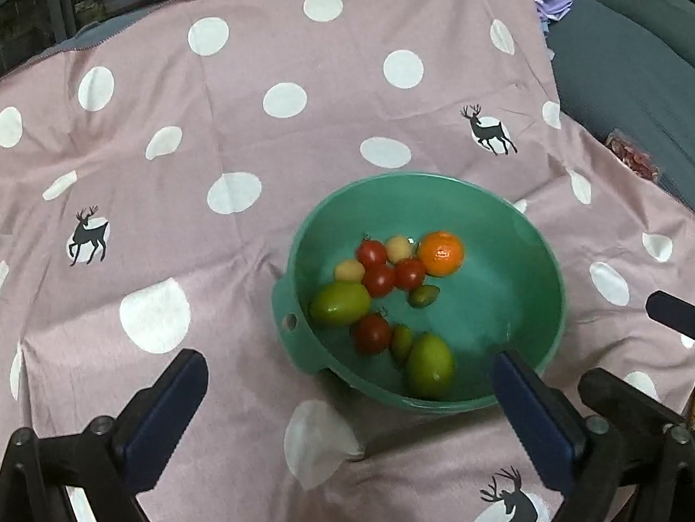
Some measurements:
> Before I do anything, I need to know how wide the red tomato at pixel [372, 332] is. [m] Leave out the unit.
0.032
> Using depth, how far is the red tomato at pixel [372, 332] from the large green fruit at pixel [341, 302] (m)? Leave out the unit.
0.033
> Camera distance of the large green fruit at pixel [341, 302] (m)? Leave out the unit.
0.259
